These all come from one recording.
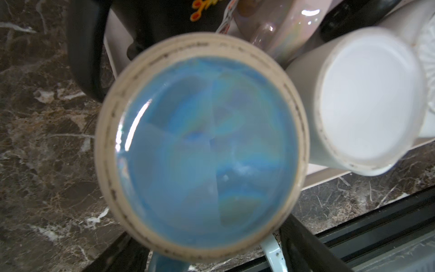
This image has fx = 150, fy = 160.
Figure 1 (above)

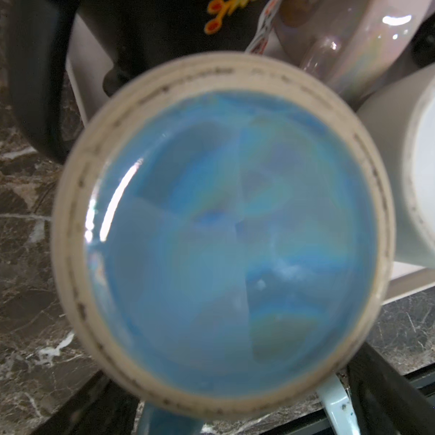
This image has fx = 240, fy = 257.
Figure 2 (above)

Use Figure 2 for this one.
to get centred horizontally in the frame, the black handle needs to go right.
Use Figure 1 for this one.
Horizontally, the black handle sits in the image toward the left.
